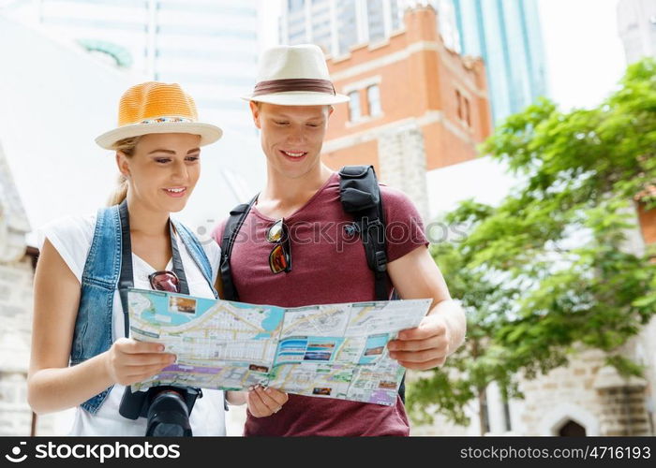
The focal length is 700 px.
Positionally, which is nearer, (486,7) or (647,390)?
(647,390)

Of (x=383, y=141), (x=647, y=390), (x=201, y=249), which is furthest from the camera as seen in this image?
(x=383, y=141)

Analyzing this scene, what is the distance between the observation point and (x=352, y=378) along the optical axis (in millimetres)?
1341

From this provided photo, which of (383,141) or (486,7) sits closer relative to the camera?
(383,141)

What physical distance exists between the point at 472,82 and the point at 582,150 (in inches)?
514

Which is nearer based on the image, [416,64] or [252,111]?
[252,111]

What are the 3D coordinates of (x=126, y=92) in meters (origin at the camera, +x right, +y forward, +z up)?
(-0.44, 1.52, 0.31)

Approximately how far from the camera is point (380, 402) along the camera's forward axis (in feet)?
4.65

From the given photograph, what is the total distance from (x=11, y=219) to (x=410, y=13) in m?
14.3

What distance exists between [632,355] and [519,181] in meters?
3.02

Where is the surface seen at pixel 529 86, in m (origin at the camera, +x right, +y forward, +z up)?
(16.77, 58.62, 12.31)

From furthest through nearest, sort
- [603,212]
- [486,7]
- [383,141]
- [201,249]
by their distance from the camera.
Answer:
[486,7] → [383,141] → [603,212] → [201,249]

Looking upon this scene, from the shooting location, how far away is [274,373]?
1.30 metres

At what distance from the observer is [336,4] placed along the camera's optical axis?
6347cm

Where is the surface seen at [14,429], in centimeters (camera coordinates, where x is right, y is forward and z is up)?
(-241, 539, -150)

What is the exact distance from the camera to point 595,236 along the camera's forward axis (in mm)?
8469

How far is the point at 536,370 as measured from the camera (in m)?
10.1

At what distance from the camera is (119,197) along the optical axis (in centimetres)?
155

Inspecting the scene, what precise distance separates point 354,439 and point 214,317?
370mm

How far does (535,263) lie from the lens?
29.2 ft

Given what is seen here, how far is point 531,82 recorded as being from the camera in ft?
200

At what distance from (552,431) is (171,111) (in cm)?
1147

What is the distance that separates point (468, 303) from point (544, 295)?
7.30ft
